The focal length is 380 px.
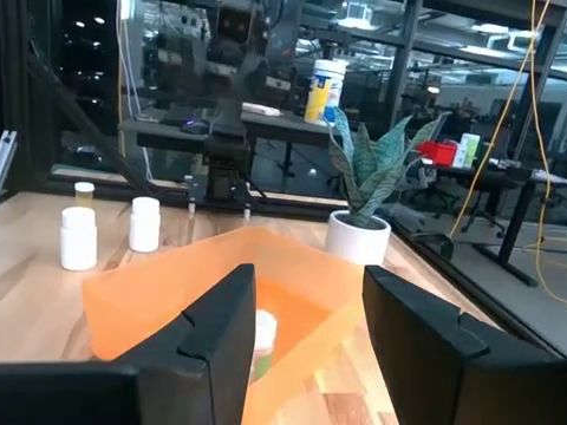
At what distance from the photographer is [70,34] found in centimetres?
295.8

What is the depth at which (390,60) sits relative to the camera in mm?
3396

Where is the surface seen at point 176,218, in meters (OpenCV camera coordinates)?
(-0.188, 0.011, 0.671)

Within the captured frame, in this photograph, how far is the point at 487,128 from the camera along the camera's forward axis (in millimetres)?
3474

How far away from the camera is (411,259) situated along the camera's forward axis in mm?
670

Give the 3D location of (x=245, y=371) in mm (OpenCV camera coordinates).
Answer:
(-9, 37, 88)

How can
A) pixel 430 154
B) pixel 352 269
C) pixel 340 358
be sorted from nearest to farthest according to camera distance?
pixel 340 358 < pixel 352 269 < pixel 430 154

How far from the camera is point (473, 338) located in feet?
0.212

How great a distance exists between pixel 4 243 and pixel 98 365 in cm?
56.8

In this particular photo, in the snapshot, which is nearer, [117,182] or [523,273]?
[117,182]

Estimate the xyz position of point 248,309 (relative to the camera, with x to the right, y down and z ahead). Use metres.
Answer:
(-0.008, 0.022, 0.088)

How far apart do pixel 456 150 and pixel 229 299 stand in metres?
2.654

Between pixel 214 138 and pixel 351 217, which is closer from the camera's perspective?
pixel 351 217

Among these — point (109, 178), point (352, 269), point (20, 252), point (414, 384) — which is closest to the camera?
point (414, 384)

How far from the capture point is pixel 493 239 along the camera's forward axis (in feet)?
11.244

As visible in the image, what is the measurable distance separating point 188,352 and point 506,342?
5.2 cm

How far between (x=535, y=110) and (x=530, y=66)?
38.7 cm

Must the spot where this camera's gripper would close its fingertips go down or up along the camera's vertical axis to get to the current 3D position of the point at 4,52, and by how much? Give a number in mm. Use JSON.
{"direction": "up", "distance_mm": 274}

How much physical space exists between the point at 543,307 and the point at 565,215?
2073 mm

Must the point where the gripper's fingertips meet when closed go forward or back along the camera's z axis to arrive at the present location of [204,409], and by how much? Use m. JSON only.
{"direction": "back", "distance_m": 0.052}

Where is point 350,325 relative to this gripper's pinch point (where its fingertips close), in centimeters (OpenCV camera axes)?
(6.0, 9.8, 28.9)

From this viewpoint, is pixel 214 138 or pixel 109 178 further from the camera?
pixel 109 178

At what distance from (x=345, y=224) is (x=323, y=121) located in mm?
793

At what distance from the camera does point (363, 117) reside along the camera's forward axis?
11.466ft

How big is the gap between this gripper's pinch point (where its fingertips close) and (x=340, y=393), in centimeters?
27.1

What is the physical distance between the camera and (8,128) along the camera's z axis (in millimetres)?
628

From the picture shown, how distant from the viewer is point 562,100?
3.626 metres
